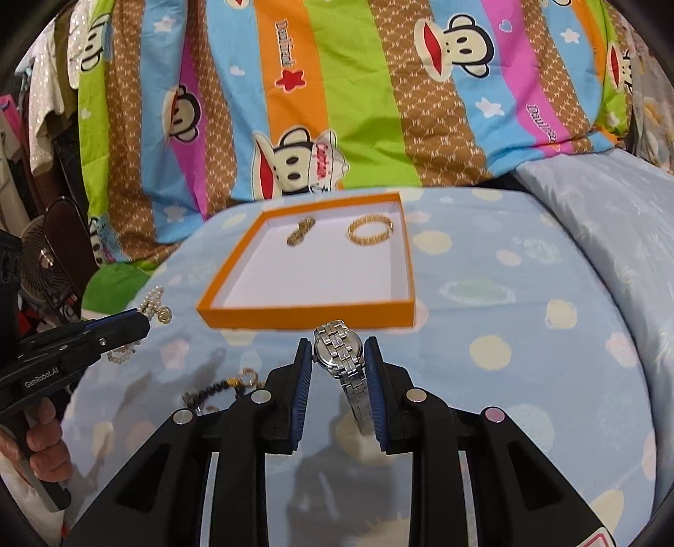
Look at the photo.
ok so the gold watch seen at (299, 232) and the blue spotted bedsheet seen at (506, 335), which one is further away from the camera in this shot
gold watch
Estimate, in the real 3D scene, the distance from the box seen at (308, 315) to point (161, 315). Measure in centimeters.
12.0
The silver watch seen at (339, 351): less than 29 cm from camera? Return a boolean.
True
How much further from the camera does point (245, 229) appear to be than the box seen at (308, 315)? Measure in centimeters.
20.5
Roughly how much farther back than point (437, 423) is point (167, 173)? Measure in centimeters.
47.6
i need the depth for point (161, 315)
Measure in centimeters.
16.4
Compute the depth of the striped monkey-print quilt seen at (338, 105) in camera coordinates. Measure in centimeters.
45.8
How much more distant from the viewpoint is point (143, 269) than point (525, 184)? Measure in centimeters.
21.4
